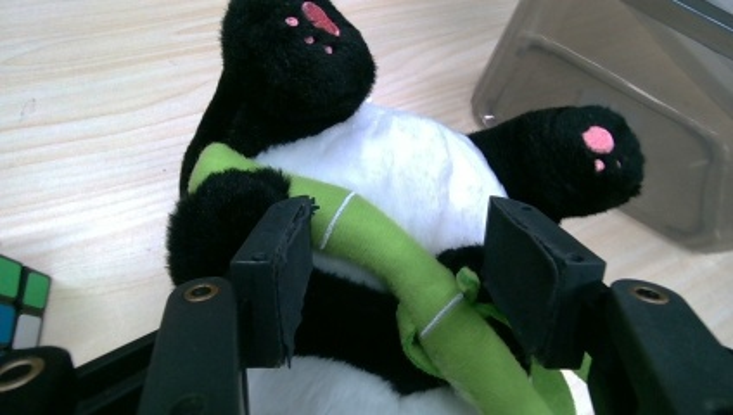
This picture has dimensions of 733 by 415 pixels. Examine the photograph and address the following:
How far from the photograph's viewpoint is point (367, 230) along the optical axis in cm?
10.8

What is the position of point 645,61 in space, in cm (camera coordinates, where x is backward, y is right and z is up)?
(-17.2, 12.9, 6.8)

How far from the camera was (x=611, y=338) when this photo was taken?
2.57 inches

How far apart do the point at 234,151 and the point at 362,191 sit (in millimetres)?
44

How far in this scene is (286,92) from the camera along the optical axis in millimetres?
126

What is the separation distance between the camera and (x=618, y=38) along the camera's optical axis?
17.1 cm

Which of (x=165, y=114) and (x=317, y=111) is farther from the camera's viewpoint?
(x=165, y=114)

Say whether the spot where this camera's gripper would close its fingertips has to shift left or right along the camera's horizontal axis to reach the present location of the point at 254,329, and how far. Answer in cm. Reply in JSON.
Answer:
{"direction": "left", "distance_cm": 3.1}

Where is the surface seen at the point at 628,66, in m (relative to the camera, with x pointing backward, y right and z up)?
(-0.179, 0.126, 0.068)

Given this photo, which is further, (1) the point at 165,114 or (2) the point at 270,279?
(1) the point at 165,114

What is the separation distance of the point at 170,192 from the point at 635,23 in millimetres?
243

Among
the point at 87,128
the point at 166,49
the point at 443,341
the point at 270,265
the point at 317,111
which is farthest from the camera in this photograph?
the point at 166,49

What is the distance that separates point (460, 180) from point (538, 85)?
120 millimetres

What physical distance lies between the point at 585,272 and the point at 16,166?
269 mm

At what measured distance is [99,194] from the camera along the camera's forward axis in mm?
204

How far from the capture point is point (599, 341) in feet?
0.227

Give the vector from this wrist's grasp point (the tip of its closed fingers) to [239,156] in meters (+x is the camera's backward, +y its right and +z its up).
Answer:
(-0.002, -0.049, 0.023)

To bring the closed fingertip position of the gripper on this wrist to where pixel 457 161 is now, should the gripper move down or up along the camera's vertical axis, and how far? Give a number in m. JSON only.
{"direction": "up", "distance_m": 0.024}

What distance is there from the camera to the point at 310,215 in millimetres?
95

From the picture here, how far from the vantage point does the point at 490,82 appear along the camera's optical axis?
23.9 cm

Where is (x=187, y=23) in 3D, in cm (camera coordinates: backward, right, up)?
(-26.3, -12.6, 13.0)

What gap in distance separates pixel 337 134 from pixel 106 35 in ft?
0.706

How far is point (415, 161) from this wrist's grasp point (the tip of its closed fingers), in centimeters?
3.4

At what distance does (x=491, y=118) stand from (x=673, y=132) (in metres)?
0.098

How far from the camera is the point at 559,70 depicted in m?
0.200

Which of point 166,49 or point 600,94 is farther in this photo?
point 166,49

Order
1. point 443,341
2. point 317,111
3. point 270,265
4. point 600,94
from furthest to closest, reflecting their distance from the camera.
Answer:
point 600,94 → point 317,111 → point 443,341 → point 270,265
